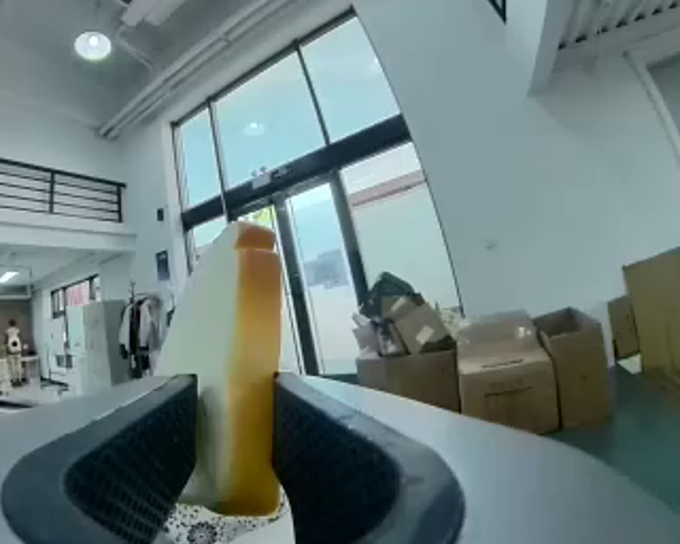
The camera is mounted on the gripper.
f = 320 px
Range to the surface at 400,249? A rough figure will do. Roughly 3.5 meters from the viewpoint.
What depth would a depth sensor at the camera report for the surface at 45,387? A rough figure will do. 4.9 meters, roughly.
closest to cam between the surface at 409,139 and the surface at 92,158? The surface at 409,139 is nearer the lens.
I'm wondering how far the surface at 400,249 is from the surface at 181,111. A rough figure will do. It's about 3.9 meters.
Relative to the camera, is the surface at 496,368 nearer than the surface at 468,262? yes
Tell me how far into the scene the surface at 181,111 sits, measured from the camera. A rough figure will do. Roughly 4.3 meters from the viewpoint.
Measure how far the surface at 409,139 and the surface at 92,158 are from each other. A rough figure will do. Around 4.9 meters.
